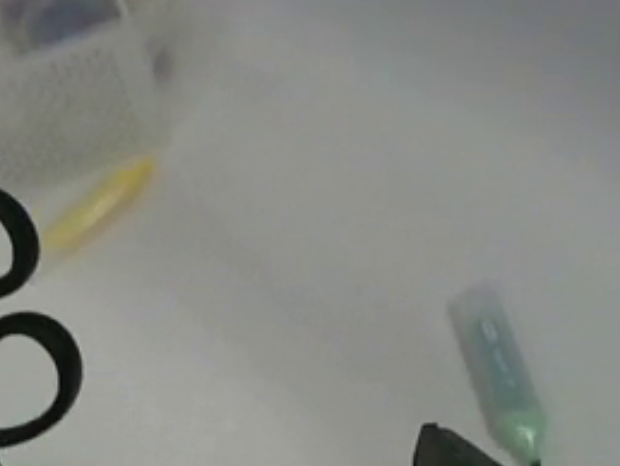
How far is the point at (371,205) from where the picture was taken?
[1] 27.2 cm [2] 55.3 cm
[2] 55.3 cm
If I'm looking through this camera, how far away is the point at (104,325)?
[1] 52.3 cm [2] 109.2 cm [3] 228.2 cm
[1] 52.3 cm
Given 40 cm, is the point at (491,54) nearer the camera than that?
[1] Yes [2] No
[2] No
